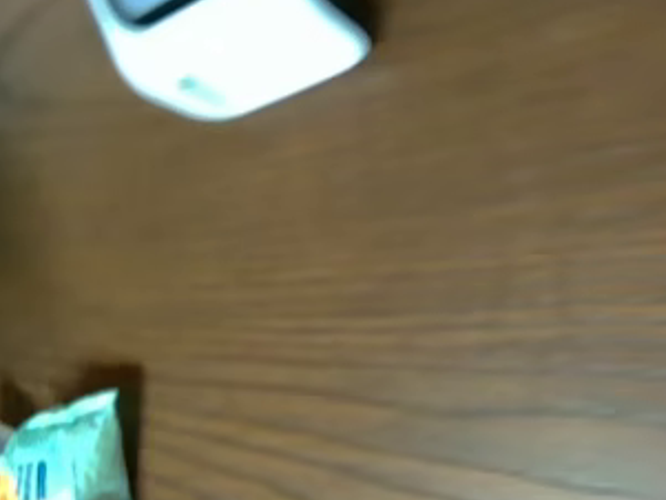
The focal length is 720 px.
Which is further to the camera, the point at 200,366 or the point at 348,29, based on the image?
the point at 200,366

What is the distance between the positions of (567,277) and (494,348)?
0.037 meters

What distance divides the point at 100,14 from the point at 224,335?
14.8 cm

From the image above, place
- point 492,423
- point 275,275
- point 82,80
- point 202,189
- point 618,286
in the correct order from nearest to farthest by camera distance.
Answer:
1. point 618,286
2. point 492,423
3. point 275,275
4. point 202,189
5. point 82,80

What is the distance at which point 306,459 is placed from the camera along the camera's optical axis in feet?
1.009

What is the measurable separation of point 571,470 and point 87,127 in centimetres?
28.9

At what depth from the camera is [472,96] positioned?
0.266 metres

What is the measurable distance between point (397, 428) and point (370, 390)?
0.70 inches

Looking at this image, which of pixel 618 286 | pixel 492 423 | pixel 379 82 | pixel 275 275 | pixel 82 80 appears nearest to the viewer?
pixel 618 286

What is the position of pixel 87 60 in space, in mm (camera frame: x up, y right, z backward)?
(102, -132, -382)

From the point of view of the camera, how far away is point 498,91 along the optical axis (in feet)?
0.855

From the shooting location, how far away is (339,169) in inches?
11.71

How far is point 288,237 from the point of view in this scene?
0.312m

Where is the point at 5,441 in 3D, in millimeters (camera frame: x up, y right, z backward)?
(-103, -177, -388)

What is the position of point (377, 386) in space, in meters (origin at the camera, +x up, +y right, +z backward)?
(-0.054, 0.018, -0.289)

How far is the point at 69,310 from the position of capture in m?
0.390

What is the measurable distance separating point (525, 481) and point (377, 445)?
0.196 feet

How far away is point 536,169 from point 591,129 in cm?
2.3

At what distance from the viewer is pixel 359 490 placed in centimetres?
29.4

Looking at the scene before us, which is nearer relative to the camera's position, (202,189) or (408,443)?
(408,443)

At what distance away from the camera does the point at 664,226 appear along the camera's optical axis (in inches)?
9.12

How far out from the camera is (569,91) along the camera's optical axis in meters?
0.247

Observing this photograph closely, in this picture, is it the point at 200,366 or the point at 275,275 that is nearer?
the point at 275,275
